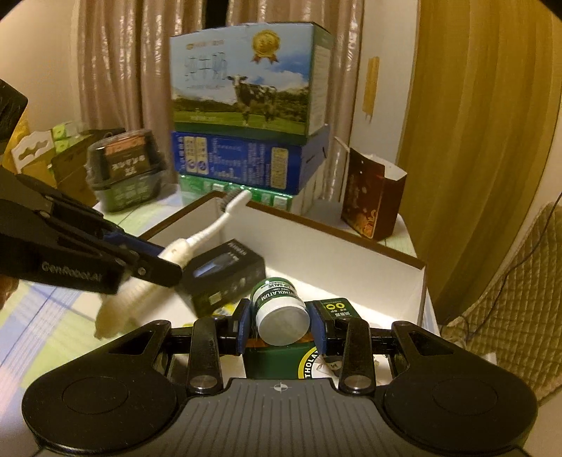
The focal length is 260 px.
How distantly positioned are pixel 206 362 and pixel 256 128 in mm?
407

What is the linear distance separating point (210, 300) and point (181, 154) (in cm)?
31.8

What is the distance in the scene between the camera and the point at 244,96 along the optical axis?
37.6 cm

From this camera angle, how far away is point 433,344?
0.230 ft

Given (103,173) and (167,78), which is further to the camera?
(167,78)

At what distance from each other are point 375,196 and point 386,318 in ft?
0.723

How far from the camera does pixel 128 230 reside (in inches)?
20.03

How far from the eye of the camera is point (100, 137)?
3.984 ft

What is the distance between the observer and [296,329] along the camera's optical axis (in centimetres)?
11.6

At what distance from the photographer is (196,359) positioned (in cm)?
6.5

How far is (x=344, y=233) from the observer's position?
336 millimetres

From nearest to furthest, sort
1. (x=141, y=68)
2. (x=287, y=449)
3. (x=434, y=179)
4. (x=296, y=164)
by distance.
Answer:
(x=287, y=449), (x=296, y=164), (x=434, y=179), (x=141, y=68)

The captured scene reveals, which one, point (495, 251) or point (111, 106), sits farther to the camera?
point (111, 106)

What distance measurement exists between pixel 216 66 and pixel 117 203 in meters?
0.398

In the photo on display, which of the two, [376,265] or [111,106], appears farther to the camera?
[111,106]

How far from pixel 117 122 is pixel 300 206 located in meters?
1.584

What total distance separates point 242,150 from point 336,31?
1.033 metres

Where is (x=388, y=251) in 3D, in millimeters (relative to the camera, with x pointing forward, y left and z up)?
(315, -138, -13)

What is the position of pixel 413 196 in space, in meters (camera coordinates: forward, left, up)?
(0.605, -0.341, 0.116)

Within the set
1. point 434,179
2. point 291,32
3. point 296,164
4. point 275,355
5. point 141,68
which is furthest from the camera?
point 141,68

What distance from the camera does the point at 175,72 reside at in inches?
15.17

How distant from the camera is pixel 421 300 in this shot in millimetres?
256

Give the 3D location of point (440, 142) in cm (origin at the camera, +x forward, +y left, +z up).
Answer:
(50.6, -38.2, 23.5)
